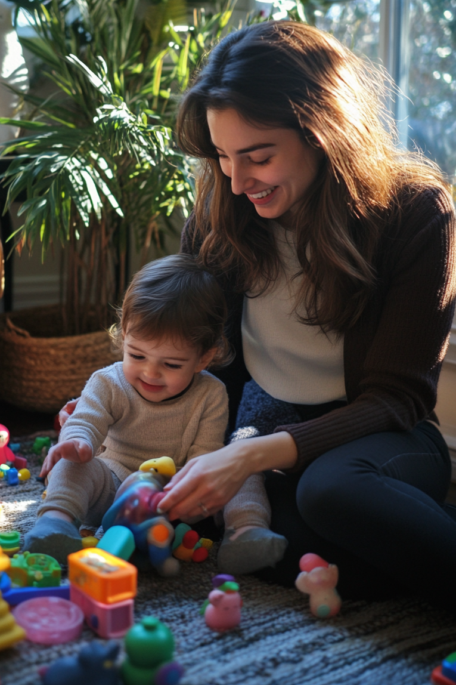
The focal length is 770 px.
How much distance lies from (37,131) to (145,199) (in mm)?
392

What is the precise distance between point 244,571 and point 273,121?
2.30 ft

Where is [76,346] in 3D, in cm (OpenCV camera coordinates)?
(-41, 1, 209)

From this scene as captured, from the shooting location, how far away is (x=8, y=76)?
210 cm

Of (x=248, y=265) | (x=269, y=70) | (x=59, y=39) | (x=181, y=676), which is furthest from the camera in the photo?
(x=59, y=39)

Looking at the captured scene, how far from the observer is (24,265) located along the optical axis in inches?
104

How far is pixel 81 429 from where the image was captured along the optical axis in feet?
4.18

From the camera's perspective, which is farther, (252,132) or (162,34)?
(162,34)

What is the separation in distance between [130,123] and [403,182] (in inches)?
28.0

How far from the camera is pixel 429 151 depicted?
1.90 meters

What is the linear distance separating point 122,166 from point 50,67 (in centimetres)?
58

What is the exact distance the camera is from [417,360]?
49.4 inches

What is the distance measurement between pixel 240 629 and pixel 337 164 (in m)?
0.71

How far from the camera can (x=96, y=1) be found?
7.02 ft

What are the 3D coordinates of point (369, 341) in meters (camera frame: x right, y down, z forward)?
(0.24, 0.00, 1.31)

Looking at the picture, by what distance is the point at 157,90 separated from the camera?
77.8 inches

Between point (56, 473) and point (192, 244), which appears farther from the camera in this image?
point (192, 244)

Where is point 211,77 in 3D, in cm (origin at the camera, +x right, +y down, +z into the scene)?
(-3, -43, 125)

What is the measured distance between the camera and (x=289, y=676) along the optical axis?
956 mm

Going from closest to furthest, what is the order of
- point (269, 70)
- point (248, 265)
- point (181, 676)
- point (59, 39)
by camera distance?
point (181, 676), point (269, 70), point (248, 265), point (59, 39)

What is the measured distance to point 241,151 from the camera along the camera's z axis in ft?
4.00

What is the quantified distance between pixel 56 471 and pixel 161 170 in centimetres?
91
